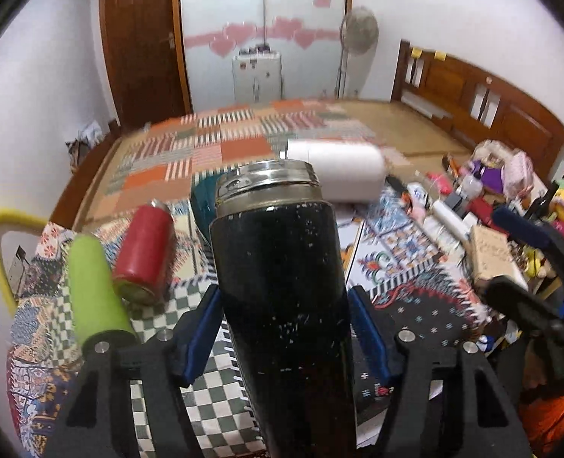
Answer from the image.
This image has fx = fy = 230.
Tell me the distance between the green cup located at (94, 284) and the spot at pixel (234, 226). [mm] Just the number.

202

If I'm looking through this camera, how far away is the red cup located at (145, 253)? [mm] Just the number.

212

Please report the distance between the lens and the green cup located at (94, 284). [mm] Just the number.

177

Is the distance from the camera to the patterned cloth located at (407, 259) smaller than the distance from the camera to the black cup located at (282, 288)?

nope

Find how much deeper the spot at pixel (115, 147) is than the spot at pixel (234, 226) in this image. [mm] Just the number.

852

